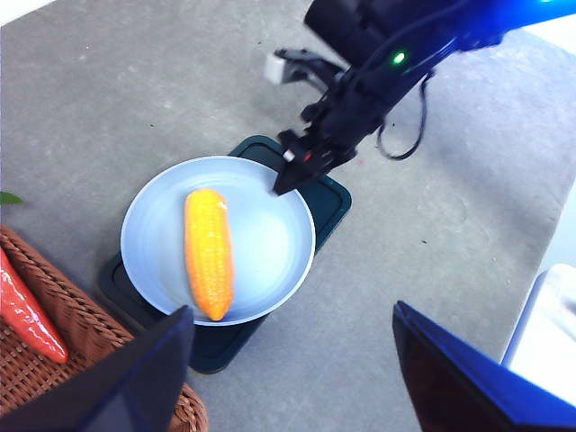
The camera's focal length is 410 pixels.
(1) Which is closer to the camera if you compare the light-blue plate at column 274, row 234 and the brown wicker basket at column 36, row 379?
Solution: brown wicker basket
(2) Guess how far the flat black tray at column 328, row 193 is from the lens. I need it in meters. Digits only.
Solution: 0.52
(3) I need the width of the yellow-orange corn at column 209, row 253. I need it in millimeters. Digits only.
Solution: 48
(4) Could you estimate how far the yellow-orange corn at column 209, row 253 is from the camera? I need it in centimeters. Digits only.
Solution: 41
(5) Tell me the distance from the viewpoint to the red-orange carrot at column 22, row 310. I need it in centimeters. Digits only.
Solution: 36
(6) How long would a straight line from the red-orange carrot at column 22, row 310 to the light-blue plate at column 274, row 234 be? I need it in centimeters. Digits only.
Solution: 25
